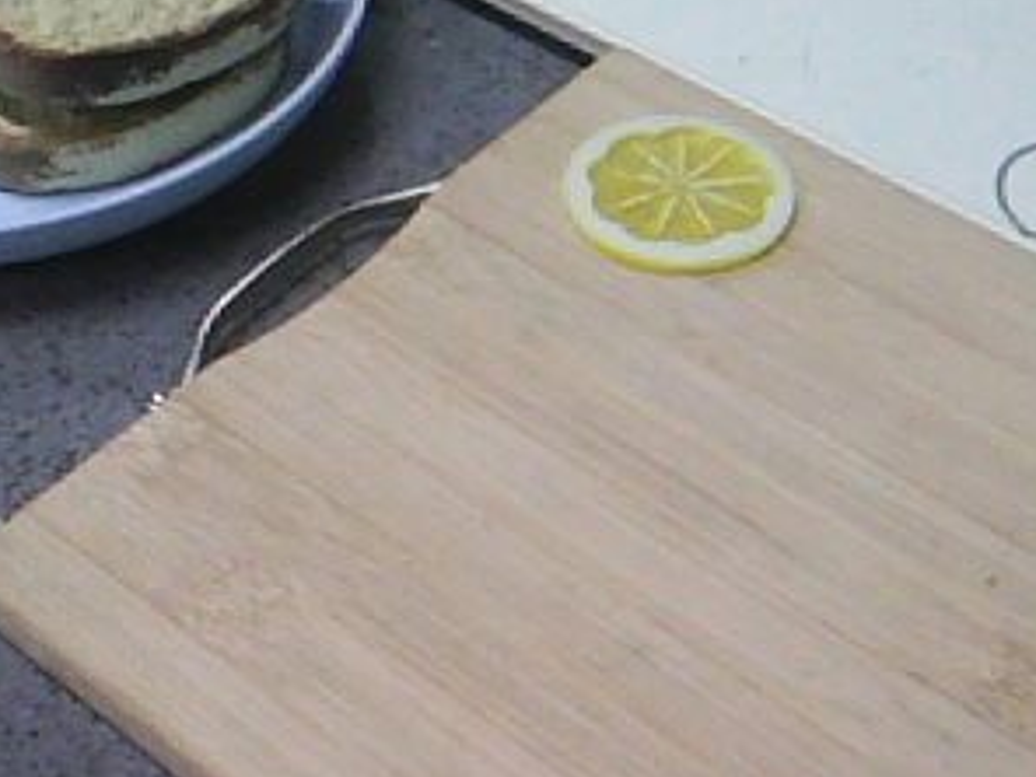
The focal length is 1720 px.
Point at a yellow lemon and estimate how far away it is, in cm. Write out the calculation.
Position in the image: (677, 194)
Opposite edges: (565, 194), (796, 194)
Span in pixels = 796 - 565 = 231 px
Actual span ≈ 5.8 cm
Distance = focal length · actual span / span in pixels = 1720 · 5.8 / 231 = 43.2 cm
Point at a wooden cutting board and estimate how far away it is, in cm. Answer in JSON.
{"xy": [551, 568], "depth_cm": 36.8}
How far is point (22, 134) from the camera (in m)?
0.441
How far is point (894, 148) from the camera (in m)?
0.473
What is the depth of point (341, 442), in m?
0.389
